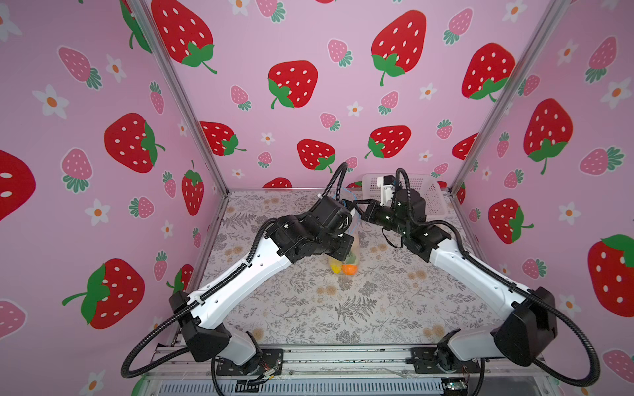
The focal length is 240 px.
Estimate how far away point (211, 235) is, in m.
1.123
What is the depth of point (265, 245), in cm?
44.7
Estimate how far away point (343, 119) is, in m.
0.997
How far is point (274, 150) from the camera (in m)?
1.101
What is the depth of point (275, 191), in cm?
125.2
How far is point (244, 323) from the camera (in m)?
0.835
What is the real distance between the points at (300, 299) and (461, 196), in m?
0.939
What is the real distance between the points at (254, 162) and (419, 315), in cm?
95.5
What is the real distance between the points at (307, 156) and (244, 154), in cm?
29.2
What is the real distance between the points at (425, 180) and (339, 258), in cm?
78.4
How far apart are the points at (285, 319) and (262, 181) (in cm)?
68.9
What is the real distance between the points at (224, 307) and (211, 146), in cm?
88.1
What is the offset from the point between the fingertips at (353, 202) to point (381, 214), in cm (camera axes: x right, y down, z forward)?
6.7, 3.6, -9.3
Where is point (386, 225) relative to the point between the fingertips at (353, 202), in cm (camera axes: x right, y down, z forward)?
7.7, 6.7, -10.0
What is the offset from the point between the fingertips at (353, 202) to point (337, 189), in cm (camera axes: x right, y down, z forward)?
-5.9, -2.3, -17.0
